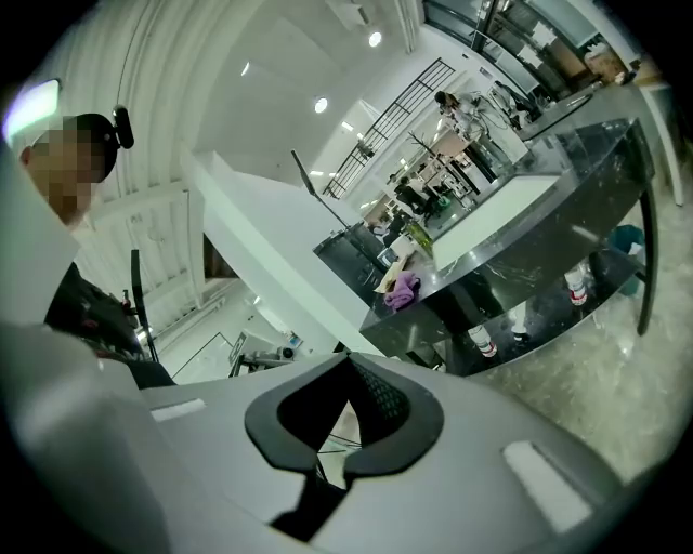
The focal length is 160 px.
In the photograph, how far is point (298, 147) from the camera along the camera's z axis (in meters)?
4.799

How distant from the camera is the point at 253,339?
22.3 centimetres

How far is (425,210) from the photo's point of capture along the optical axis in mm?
3444

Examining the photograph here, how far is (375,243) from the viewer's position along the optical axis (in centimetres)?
229.6

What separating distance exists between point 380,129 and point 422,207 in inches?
144.03

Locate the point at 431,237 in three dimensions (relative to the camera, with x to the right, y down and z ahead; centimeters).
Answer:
(37.8, -17.4, 70.3)

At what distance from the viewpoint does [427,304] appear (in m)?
0.363

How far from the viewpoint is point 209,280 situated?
251.0 cm

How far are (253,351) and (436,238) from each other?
71.8 cm

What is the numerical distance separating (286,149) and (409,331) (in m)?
6.730

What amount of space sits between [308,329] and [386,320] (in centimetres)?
142.3

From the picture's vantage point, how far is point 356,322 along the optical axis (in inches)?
39.02

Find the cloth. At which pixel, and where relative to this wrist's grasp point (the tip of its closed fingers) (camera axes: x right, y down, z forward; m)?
(402, 288), offset (0.145, -0.018, 0.310)

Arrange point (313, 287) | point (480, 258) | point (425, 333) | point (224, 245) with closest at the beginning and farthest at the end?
point (480, 258) → point (425, 333) → point (313, 287) → point (224, 245)

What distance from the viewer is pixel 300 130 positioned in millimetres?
4273

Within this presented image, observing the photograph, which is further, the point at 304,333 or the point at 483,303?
the point at 304,333

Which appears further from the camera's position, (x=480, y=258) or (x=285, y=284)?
(x=285, y=284)

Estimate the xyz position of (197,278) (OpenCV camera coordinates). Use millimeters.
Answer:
(-2517, 59, 2148)
